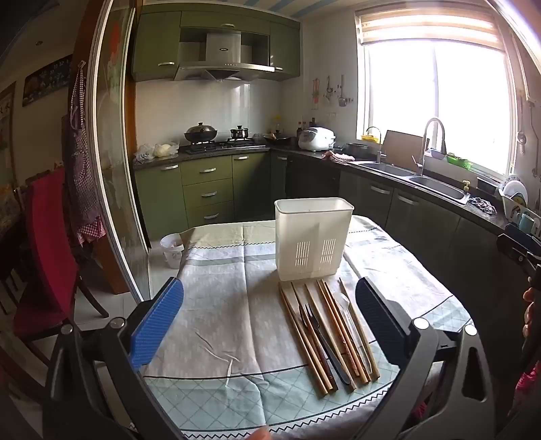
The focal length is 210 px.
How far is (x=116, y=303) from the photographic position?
1.10 meters

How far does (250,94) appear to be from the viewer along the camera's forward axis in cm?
211.4

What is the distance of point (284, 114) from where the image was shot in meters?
2.30

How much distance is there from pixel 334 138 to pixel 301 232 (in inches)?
71.22

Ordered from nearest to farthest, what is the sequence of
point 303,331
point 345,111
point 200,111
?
point 303,331 < point 345,111 < point 200,111

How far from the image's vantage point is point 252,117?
224.8cm

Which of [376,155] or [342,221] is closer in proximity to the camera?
[342,221]

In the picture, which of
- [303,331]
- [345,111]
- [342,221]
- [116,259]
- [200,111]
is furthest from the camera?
[200,111]

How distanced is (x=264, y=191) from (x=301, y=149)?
583mm

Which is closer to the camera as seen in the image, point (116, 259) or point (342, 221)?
point (342, 221)

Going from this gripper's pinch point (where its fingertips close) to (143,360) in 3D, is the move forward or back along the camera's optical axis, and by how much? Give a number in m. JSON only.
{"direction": "back", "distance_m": 0.070}

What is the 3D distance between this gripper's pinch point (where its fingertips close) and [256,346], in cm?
21.7

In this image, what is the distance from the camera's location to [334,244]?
39.2 cm

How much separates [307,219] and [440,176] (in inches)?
54.24

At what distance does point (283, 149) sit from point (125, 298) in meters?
1.78

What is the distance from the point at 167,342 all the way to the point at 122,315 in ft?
3.86

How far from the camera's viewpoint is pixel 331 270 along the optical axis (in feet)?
1.39

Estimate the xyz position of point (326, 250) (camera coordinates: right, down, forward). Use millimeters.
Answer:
(113, 55, 394)

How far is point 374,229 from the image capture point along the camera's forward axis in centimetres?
61.9

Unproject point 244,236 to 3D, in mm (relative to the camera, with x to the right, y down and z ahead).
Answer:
(-67, 40, 587)

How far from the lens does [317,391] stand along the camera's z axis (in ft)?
0.68

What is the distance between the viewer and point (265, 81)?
2.13 m

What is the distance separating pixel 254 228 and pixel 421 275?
0.49 m

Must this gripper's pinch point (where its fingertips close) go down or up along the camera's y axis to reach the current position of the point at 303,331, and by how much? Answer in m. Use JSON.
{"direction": "down", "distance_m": 0.142}

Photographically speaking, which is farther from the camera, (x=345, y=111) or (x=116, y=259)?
(x=345, y=111)

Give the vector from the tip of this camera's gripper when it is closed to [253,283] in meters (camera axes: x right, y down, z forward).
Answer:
(-0.031, 0.091, 0.282)

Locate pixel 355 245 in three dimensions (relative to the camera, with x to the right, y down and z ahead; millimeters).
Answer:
(237, 65, 535)
